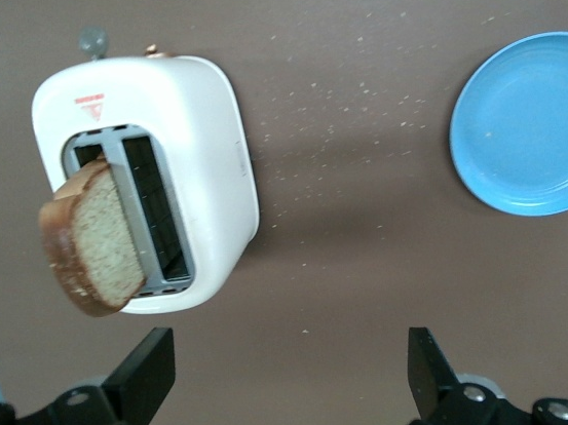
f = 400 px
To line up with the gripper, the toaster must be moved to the right in this image.
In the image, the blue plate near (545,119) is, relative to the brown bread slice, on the right.
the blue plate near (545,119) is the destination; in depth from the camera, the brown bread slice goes farther
